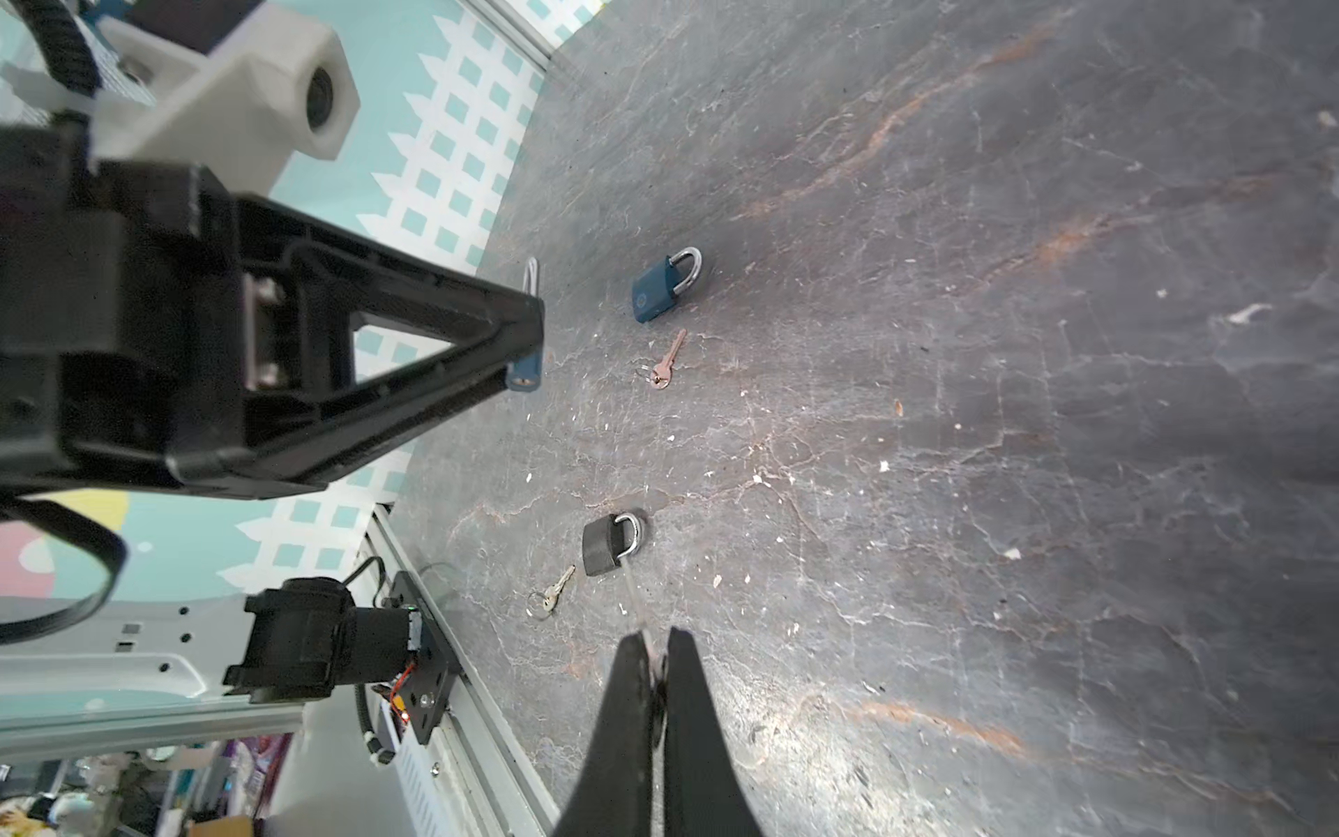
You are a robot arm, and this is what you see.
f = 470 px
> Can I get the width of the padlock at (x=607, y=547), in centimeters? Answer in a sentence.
The padlock at (x=607, y=547) measures 4.0 centimeters across.
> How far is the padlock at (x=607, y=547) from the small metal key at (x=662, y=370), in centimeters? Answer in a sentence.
Taking depth into account, the padlock at (x=607, y=547) and the small metal key at (x=662, y=370) are 11.6 centimeters apart.
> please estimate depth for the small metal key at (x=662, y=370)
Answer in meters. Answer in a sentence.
The range from the camera to the small metal key at (x=662, y=370) is 0.326 meters.
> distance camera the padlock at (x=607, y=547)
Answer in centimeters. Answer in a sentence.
The estimated depth of the padlock at (x=607, y=547) from the camera is 29.9 centimeters.
